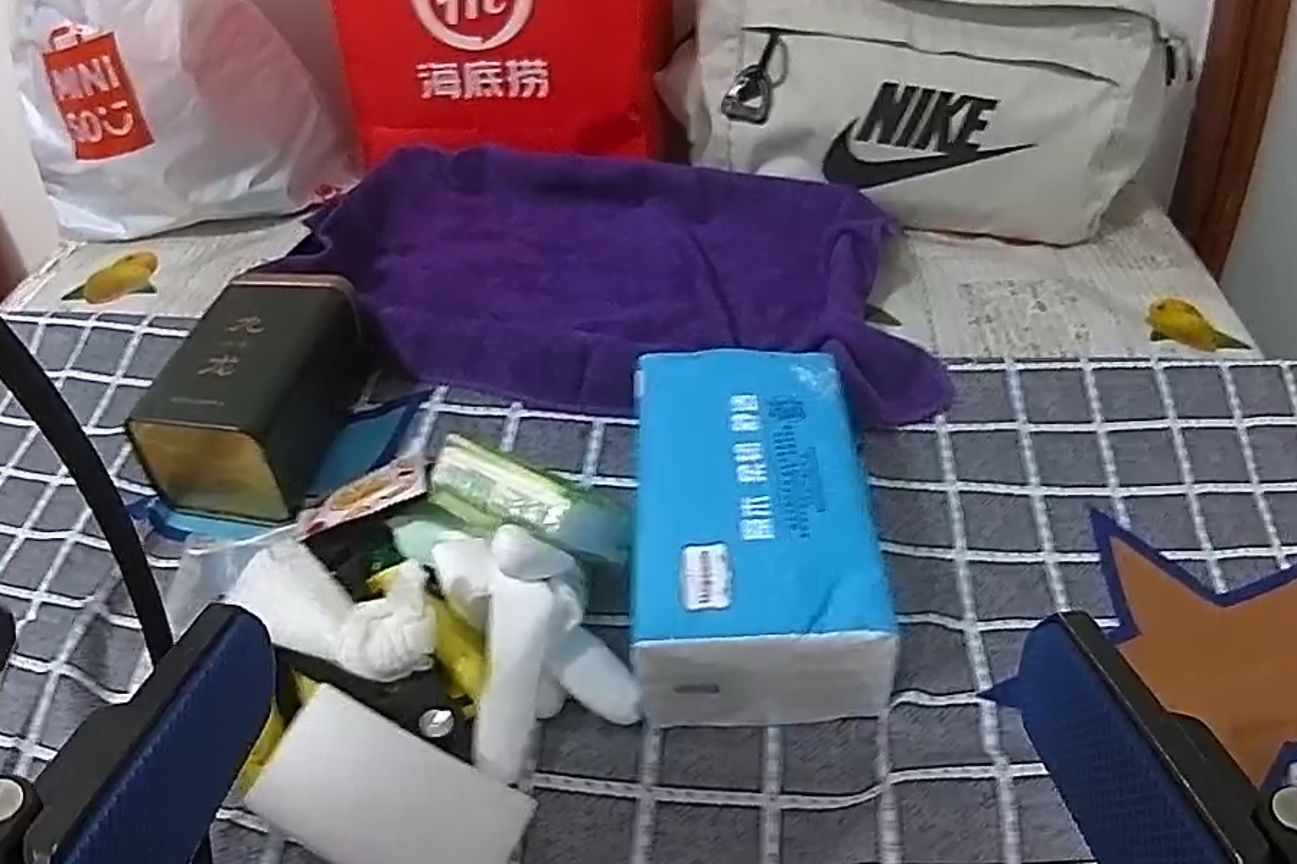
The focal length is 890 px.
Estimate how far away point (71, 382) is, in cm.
45.8
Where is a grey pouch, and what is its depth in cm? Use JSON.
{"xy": [934, 87], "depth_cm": 53.5}
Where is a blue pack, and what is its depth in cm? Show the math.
Position in the image: (753, 534)
Edge pixels: (632, 539), (876, 536)
Apparent size = √((876 - 632)² + (539 - 536)²) = 244 px
Physical size ≈ 8.5 cm
Distance from the camera = focal length × physical size / apparent size = 890 × 8.5 / 244 = 31.0 cm
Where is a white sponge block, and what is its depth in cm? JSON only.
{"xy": [393, 801], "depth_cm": 24.0}
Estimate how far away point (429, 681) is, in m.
0.29
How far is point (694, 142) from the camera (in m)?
0.62
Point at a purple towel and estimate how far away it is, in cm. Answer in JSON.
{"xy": [602, 274], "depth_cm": 53.4}
